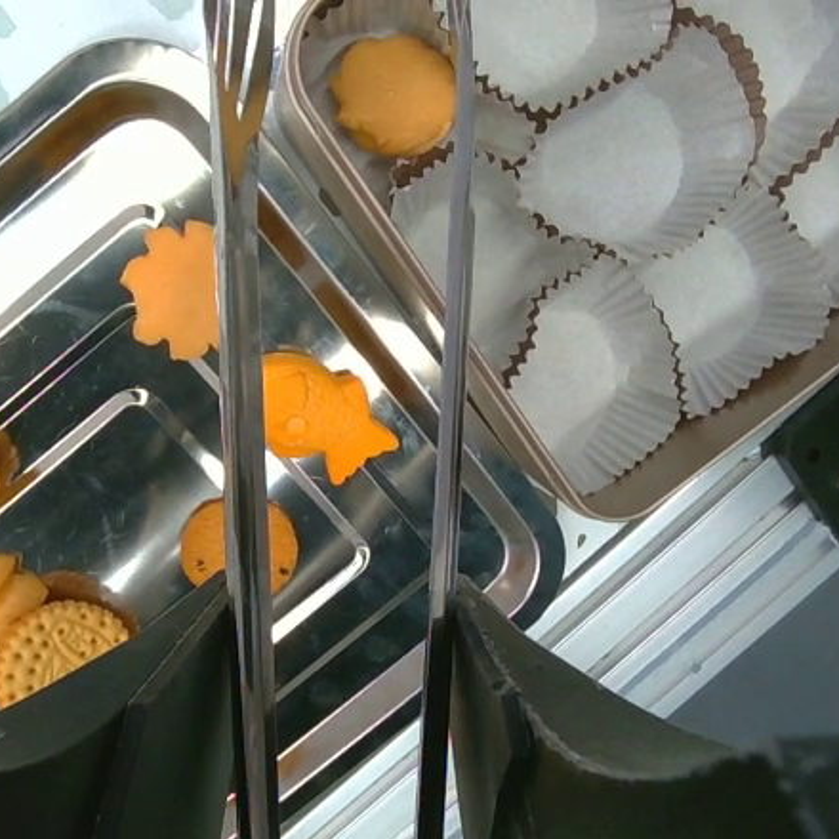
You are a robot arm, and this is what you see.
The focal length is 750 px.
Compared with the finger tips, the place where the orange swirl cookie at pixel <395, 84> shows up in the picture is higher.
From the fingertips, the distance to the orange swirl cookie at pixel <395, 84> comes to 0.163 m.
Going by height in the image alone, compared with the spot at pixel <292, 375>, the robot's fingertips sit lower.
